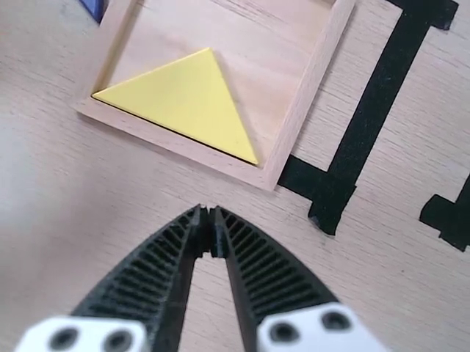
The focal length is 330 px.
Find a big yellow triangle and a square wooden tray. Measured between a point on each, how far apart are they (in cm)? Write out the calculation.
Big yellow triangle: pixel (183, 99), depth ≈ 17.9 cm
Square wooden tray: pixel (309, 96), depth ≈ 18.6 cm
Offset across the image ≈ 7.0 cm
Depth offset = 18.6 - 17.9 = 0.7 cm
Distance = √(offset across the image² + depth offset²) = √(7.0² + 0.7²) = 7.0 cm
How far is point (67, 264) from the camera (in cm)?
19.0
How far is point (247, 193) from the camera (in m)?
0.193
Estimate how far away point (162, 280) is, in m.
0.093
